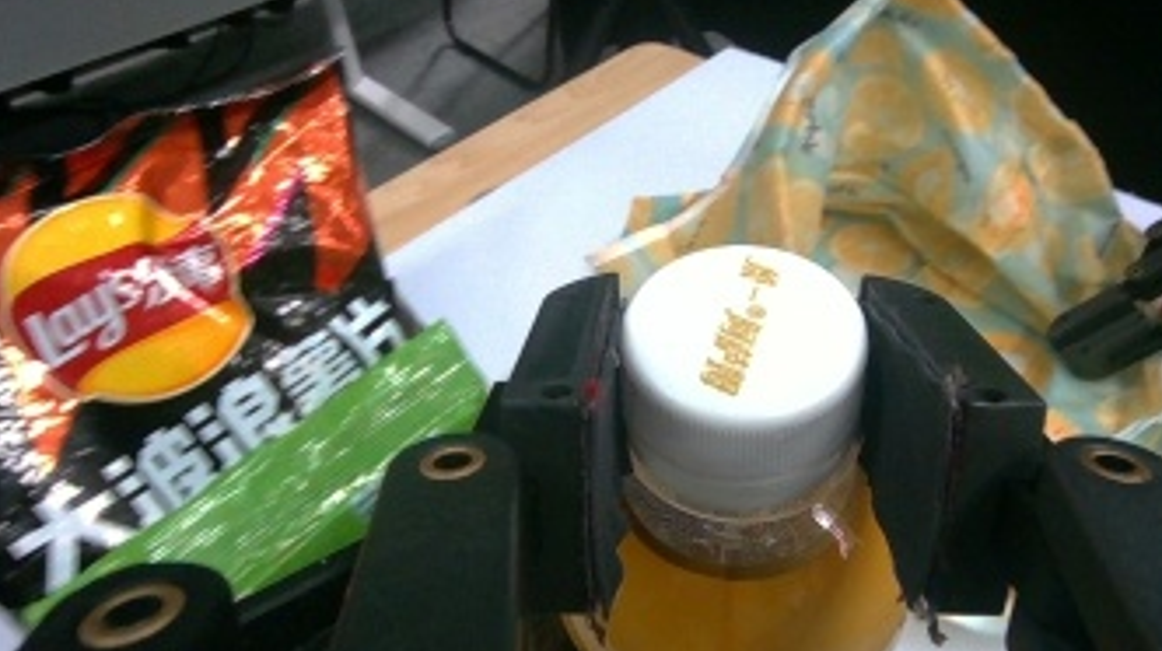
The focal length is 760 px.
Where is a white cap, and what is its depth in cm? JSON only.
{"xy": [740, 358], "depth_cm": 9.2}
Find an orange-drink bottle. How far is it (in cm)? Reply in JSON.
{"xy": [750, 596], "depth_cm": 10.0}
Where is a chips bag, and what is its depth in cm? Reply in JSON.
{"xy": [155, 351], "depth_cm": 19.7}
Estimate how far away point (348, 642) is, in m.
0.05
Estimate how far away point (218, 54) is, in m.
1.86
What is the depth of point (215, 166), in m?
0.22
